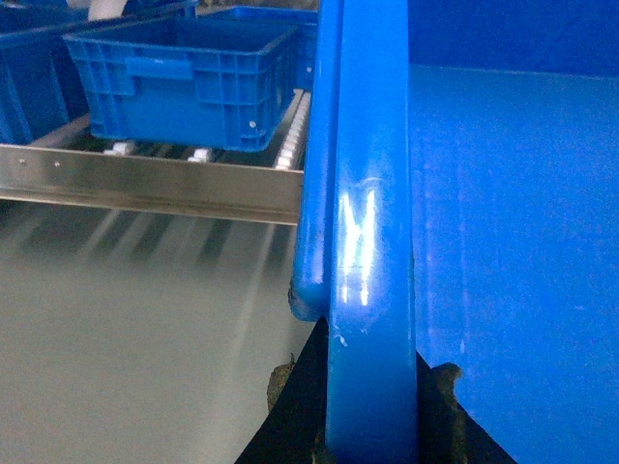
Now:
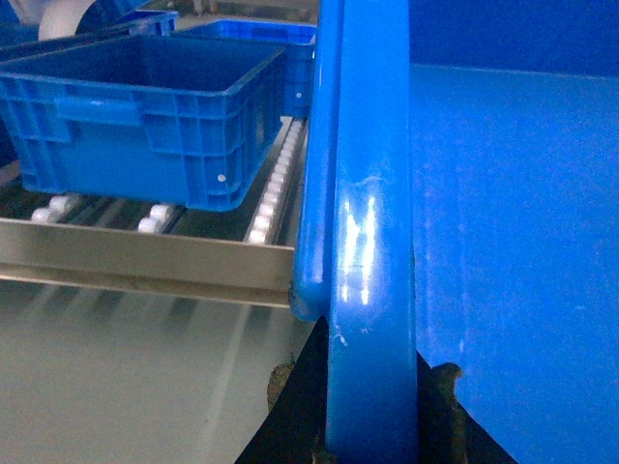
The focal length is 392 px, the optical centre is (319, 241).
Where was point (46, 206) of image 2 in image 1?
[111, 149]
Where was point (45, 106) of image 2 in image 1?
[116, 66]
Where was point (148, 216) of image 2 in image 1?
[193, 156]
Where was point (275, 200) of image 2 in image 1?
[293, 148]
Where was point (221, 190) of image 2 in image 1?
[251, 135]
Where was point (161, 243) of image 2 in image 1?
[207, 170]
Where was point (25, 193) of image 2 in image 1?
[93, 140]
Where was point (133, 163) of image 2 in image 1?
[183, 112]
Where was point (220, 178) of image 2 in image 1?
[251, 124]
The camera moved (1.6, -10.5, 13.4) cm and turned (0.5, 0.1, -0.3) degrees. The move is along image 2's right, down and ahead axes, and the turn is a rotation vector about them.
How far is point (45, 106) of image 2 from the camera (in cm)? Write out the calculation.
Same point in image 1: (116, 66)
Lens distortion: small
With the camera's turn undone = (116, 66) rotated by (-0.5, -0.1, 0.3) degrees = (117, 69)
Parallax in x = 117 - 45 = 72 px
Pixels from centre = 117 - 319 = -202 px
Depth = (focal length × move right - pixels from centre × move ahead) / parallax = (392 × 1.6 - (-202) × 13.4) / 72 = (627.2 - (-2706.8)) / 72 = 3334 / 72 = 46.3 cm
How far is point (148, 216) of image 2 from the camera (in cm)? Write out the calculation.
Same point in image 1: (193, 156)
Lens distortion: small
With the camera's turn undone = (193, 156) rotated by (-0.5, -0.1, 0.3) degrees = (193, 159)
Parallax in y = 159 - 216 = -57 px
Pixels from centre = 159 - 241 = -82 px
Depth = (focal length × move down - pixels from centre × move ahead) / parallax = (392 × (-10.5) - (-82) × 13.4) / (-57) = (-4116 - (-1098.8)) / (-57) = -3017.2 / (-57) = 52.9 cm
